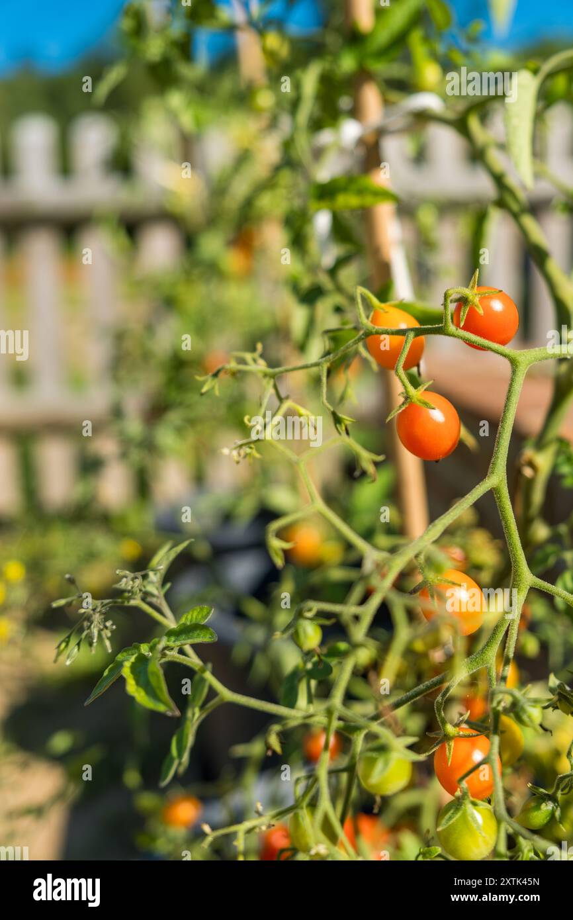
How far does the surface at (468, 599) sit from the cherry tomato at pixel (464, 763)? Measure in metres.
That's roughly 0.06 m.
How far does the unripe green tomato at pixel (467, 829) sit from the surface at (450, 761)? Measure in metres.
That's roughly 0.03 m.
How far does the surface at (336, 199) sit from the surface at (461, 622)? Measure in metres.
That's roughly 0.24 m.
The unripe green tomato at pixel (467, 829) — depth? Measure in metres.
Maybe 0.45 m.
Can you tell me which is farther away, the cherry tomato at pixel (464, 763) or the surface at (336, 199)?
That would be the surface at (336, 199).
Along the viewing direction, how far away is the surface at (461, 622)? Measure in metres.
Approximately 0.49 m.
please estimate depth for the surface at (468, 599)
Measure in metres.
I'd say 0.51 m.
